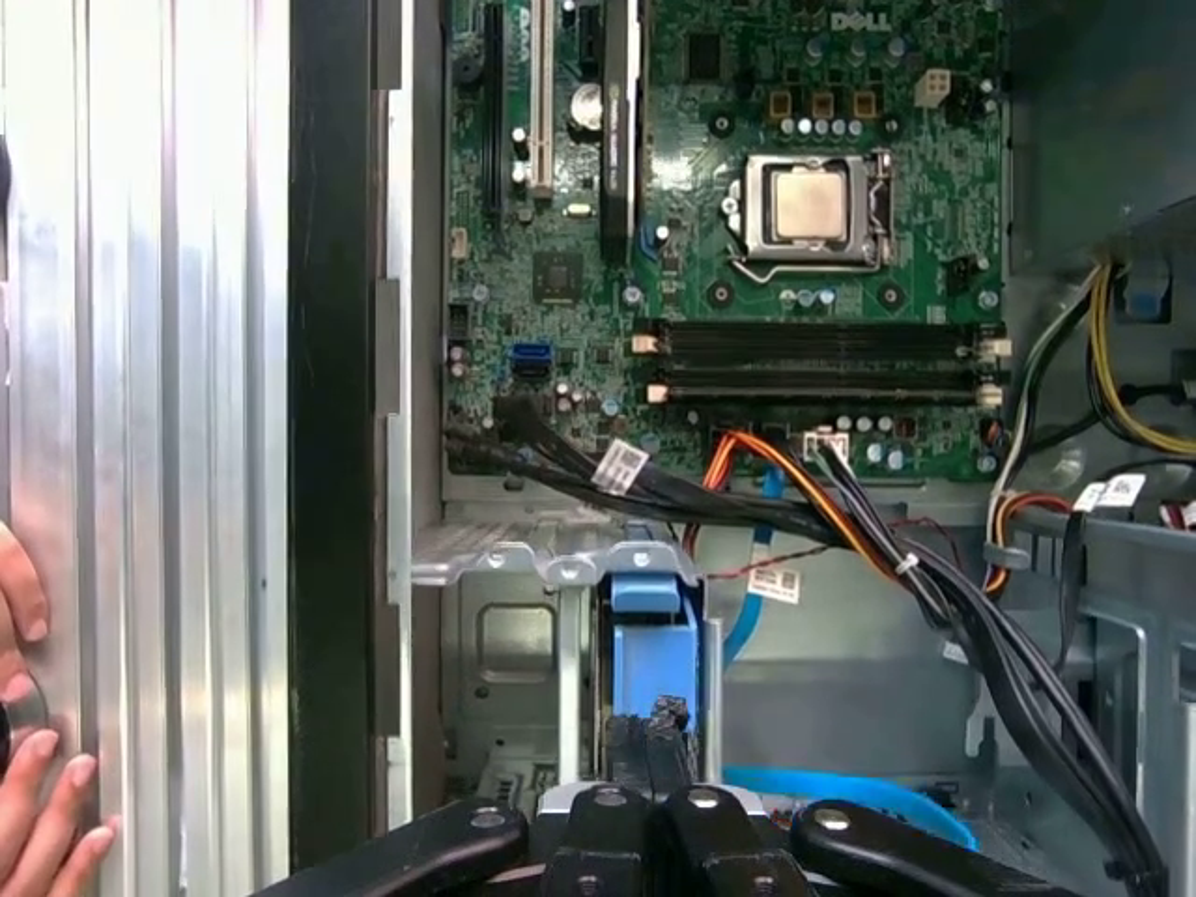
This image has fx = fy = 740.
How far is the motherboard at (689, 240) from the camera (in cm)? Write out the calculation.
Actual size ≈ 24.2 cm
Edges: (449, 240), (1002, 240)
Size in the image = 1002 - 449 = 553 px
Distance from the camera = focal length * actual size / size in the image = 740 * 24.2 / 553 = 32.4 cm
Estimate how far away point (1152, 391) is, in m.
0.332
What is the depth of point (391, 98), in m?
0.171
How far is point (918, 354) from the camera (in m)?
0.318
